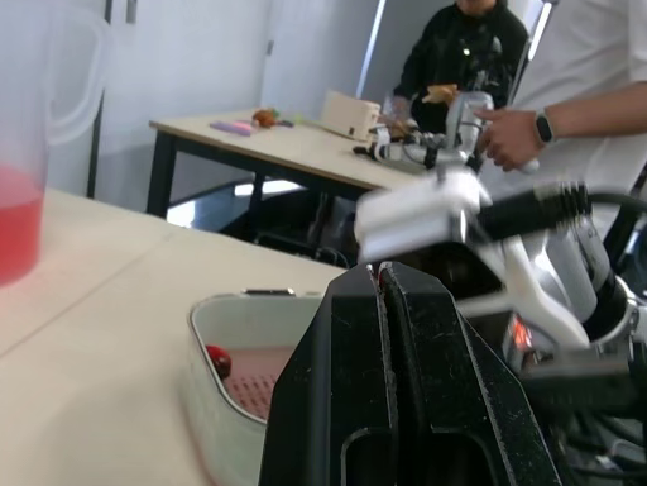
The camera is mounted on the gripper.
[INFO] distance from camera to the spot at pixel <34, 347> (centimeters): 41
[INFO] camera-to-spot at pixel <255, 315> distance (centimeters): 40
[INFO] less depth (the spot at pixel <473, 294> vs the spot at pixel <392, 291>): spot at pixel <392, 291>
[INFO] the spot at pixel <339, 311> depth estimate (centimeters): 7
[INFO] range to the spot at pixel <105, 296> (centimeters): 50
